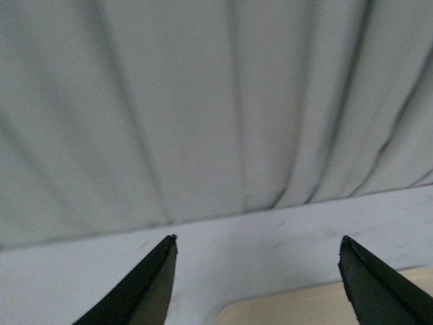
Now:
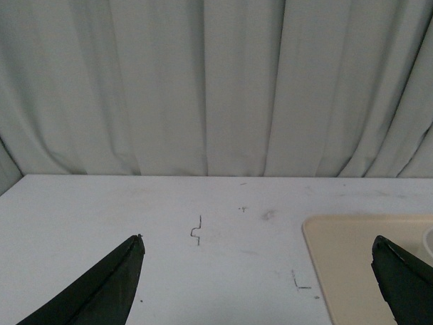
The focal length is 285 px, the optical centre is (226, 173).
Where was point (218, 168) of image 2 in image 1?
[105, 229]
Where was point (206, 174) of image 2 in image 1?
[95, 234]
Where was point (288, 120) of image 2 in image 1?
[178, 165]
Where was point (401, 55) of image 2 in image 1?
[331, 53]
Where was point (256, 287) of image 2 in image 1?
out of view
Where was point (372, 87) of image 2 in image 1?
[295, 103]
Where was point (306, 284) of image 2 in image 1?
out of view
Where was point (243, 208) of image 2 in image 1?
hidden
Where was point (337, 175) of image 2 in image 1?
[273, 208]
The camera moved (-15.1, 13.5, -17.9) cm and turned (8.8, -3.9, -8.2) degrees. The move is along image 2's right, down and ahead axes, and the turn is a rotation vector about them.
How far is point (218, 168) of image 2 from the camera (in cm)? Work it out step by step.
In image 1: (105, 229)
Lens distortion: small
Without the rotation = (105, 229) rotated by (-8.8, 3.9, 8.2) degrees = (113, 257)
Shift in x = 113 - 218 = -105 px
Pixels from centre = 113 - 226 = -113 px
Depth = (focal length · move right - pixels from centre · move ahead) / shift = (285 · (-15.1) - (-113) · (-17.9)) / (-105) = (-4303.5 - 2022.7) / (-105) = -6326.2 / (-105) = 60.2 cm
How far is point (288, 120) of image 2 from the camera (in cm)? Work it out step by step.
In image 1: (178, 165)
Lens distortion: small
Without the rotation = (178, 165) rotated by (-8.8, 3.9, 8.2) degrees = (196, 203)
Shift in x = 196 - 288 = -92 px
Pixels from centre = 196 - 226 = -30 px
Depth = (focal length · move right - pixels from centre · move ahead) / shift = (285 · (-15.1) - (-30) · (-17.9)) / (-92) = (-4303.5 - 537) / (-92) = -4840.5 / (-92) = 52.6 cm
